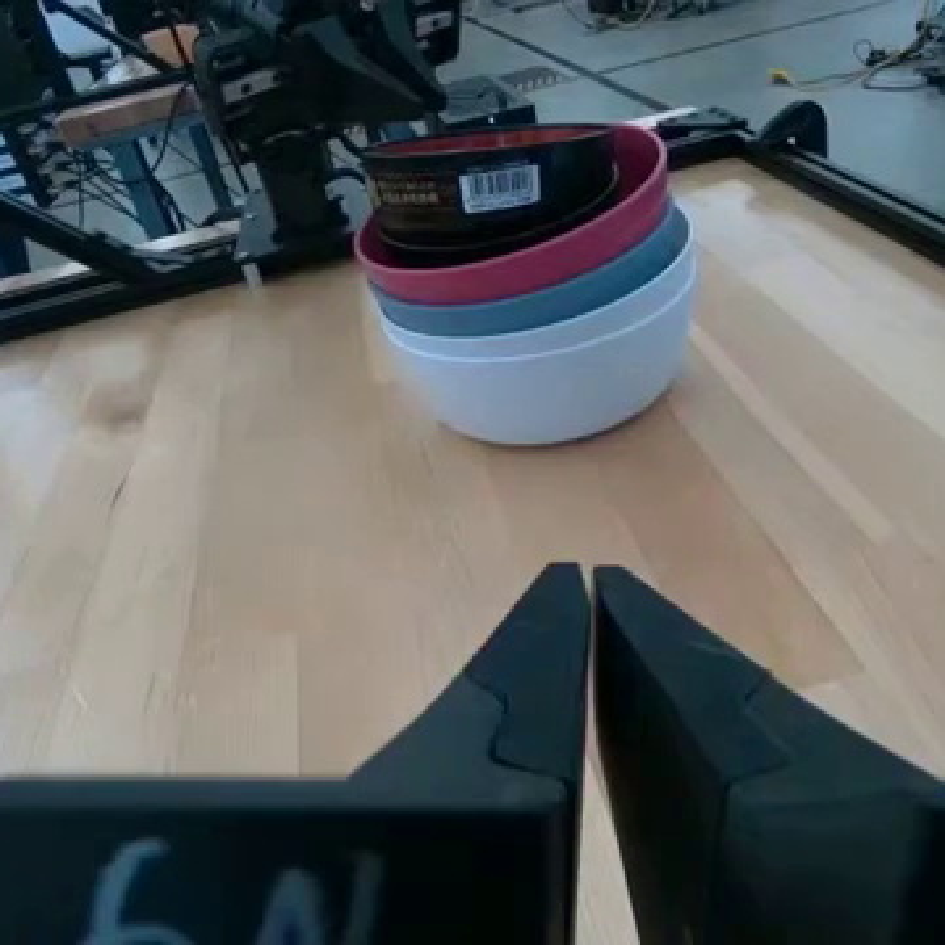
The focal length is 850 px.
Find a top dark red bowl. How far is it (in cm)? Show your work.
Position in the image: (471, 187)
Endpoints: (374, 203), (613, 167)
Apparent size = sqrt((613 - 374)**2 + (203 - 167)**2) = 242 px
Physical size ~ 10.2 cm
Distance = focal length * physical size / apparent size = 850 * 10.2 / 242 = 35.8 cm
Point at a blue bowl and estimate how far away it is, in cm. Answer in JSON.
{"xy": [523, 313], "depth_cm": 35.4}
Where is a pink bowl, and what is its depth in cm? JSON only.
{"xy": [570, 253], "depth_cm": 34.3}
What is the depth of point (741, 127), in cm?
73.3
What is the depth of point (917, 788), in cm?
3.9
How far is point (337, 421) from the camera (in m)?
0.477
